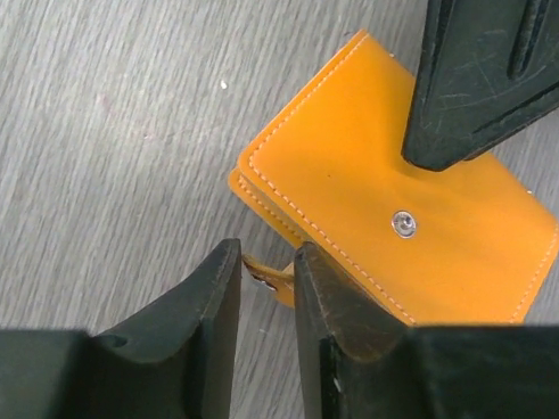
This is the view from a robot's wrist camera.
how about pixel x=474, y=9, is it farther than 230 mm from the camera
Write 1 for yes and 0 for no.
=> 0
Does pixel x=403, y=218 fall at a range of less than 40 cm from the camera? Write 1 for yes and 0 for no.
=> 1
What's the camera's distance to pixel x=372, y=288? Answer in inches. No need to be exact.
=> 6 in
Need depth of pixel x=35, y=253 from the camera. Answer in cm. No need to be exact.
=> 18 cm
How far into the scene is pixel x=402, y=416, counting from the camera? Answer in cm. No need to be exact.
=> 4 cm
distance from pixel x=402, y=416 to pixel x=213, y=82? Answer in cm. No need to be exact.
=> 16 cm
